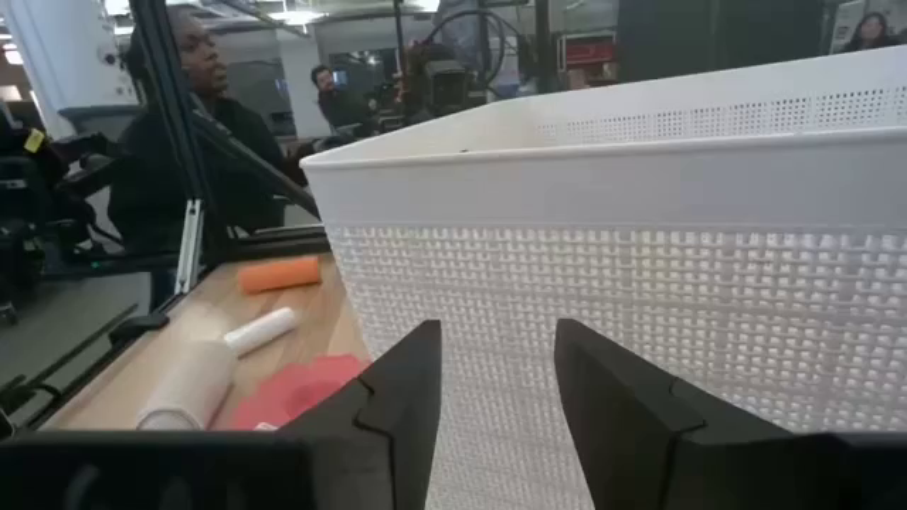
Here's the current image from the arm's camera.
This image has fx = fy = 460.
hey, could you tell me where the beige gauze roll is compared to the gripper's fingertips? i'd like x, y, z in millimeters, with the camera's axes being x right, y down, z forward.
(-223, 89, 256)

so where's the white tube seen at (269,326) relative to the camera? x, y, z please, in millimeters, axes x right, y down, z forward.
(-201, 75, 496)

